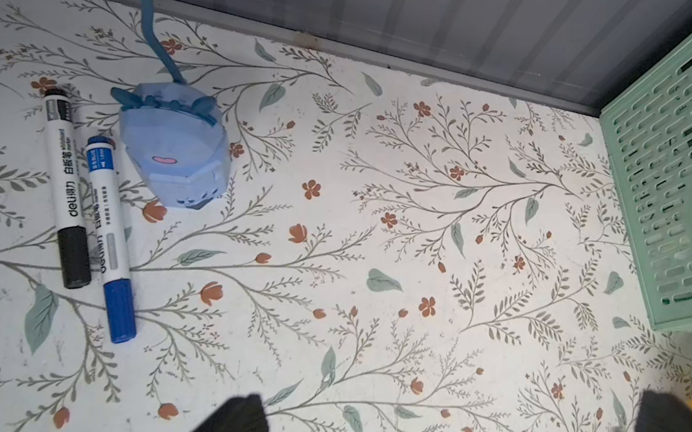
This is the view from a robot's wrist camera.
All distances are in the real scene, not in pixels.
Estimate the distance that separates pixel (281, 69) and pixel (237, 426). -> 36.7 cm
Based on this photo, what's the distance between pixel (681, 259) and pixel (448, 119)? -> 27.2 cm
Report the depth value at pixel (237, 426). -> 9.7 cm
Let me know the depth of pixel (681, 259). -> 36.1 cm
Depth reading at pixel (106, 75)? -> 38.9 cm
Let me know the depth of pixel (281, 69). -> 41.9 cm
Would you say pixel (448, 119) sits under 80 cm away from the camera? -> yes
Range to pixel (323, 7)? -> 42.8 cm
